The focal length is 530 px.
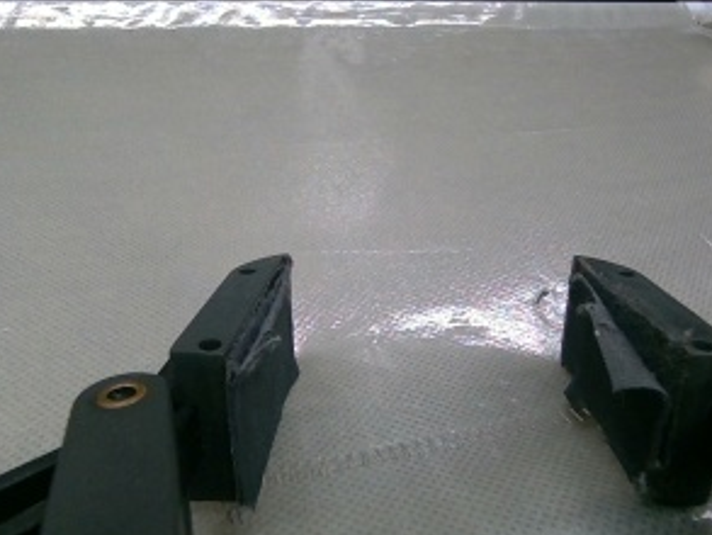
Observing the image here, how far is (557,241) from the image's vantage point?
0.173 m

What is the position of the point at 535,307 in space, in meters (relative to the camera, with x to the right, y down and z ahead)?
(0.051, 0.011, 0.145)

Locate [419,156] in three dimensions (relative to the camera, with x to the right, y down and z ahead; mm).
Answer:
(26, -45, 213)

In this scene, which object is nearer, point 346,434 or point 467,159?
point 346,434

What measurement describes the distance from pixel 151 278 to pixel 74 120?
117mm

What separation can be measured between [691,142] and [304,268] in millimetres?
189

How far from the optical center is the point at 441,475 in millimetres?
93

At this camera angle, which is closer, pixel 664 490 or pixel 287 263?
pixel 664 490

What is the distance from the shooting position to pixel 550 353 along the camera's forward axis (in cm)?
12.5

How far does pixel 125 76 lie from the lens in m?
0.264

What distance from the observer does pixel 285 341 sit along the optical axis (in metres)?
0.099

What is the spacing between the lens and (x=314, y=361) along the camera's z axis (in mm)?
123

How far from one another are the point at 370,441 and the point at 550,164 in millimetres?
156

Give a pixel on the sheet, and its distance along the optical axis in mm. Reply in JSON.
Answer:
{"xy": [382, 137], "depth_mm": 225}

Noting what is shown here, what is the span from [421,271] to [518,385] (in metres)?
0.055

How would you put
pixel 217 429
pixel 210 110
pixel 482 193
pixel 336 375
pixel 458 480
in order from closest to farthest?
pixel 217 429 < pixel 458 480 < pixel 336 375 < pixel 482 193 < pixel 210 110

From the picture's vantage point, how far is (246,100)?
0.247 m

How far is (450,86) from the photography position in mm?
265
